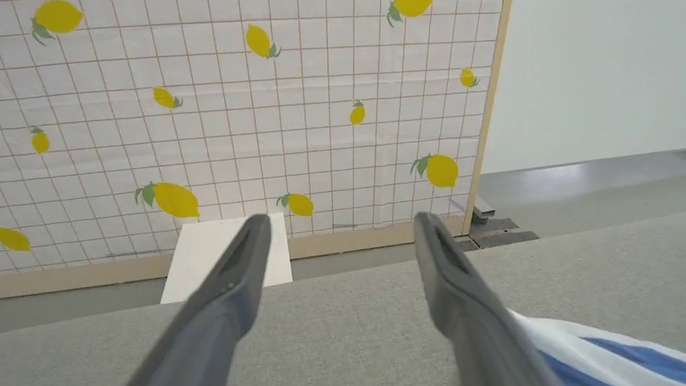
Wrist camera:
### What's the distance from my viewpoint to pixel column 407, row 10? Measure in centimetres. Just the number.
69

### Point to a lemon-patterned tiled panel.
column 187, row 93

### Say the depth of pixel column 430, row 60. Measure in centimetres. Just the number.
74

